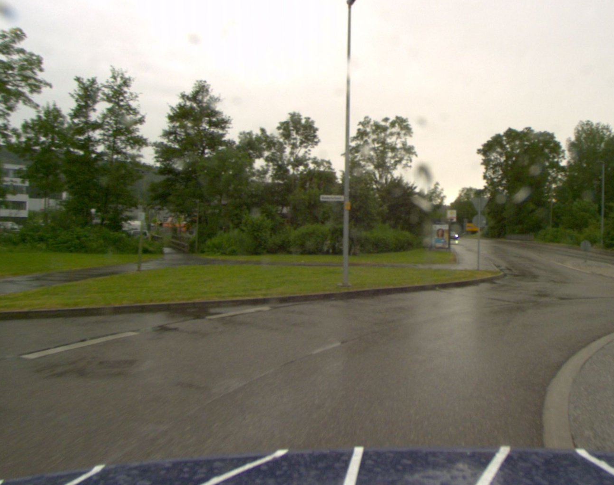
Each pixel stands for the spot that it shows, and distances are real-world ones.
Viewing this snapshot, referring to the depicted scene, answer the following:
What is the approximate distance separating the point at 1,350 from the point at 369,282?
32.2 ft

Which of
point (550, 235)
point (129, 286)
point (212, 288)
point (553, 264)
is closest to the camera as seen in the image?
point (212, 288)

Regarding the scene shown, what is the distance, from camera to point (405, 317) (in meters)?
9.18

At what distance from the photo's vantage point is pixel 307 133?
49282 millimetres

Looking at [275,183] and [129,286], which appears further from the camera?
[275,183]

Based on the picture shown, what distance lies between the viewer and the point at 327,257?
2746 centimetres

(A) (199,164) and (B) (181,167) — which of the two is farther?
(B) (181,167)

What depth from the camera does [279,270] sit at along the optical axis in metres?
19.2

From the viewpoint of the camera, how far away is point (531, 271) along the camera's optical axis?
867 inches

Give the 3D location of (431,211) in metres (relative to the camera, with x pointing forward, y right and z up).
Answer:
(49.37, 14.99, 3.62)

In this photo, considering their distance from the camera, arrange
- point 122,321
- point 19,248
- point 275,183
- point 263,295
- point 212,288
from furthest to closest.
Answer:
1. point 275,183
2. point 19,248
3. point 212,288
4. point 263,295
5. point 122,321

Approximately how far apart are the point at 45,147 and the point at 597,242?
4932 centimetres

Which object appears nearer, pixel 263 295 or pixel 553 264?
pixel 263 295

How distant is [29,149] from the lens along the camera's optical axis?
37.1 meters

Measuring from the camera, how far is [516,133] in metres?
68.1

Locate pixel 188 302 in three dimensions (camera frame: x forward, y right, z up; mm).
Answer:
(10230, -2568, -1339)

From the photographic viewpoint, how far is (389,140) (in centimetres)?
5615

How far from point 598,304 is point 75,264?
21544 mm

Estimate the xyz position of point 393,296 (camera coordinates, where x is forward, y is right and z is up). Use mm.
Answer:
(11682, 2439, -1468)

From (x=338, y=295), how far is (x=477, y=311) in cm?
346

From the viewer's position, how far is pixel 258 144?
44045mm

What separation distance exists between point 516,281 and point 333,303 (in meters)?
10.8

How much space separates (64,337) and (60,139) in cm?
3352
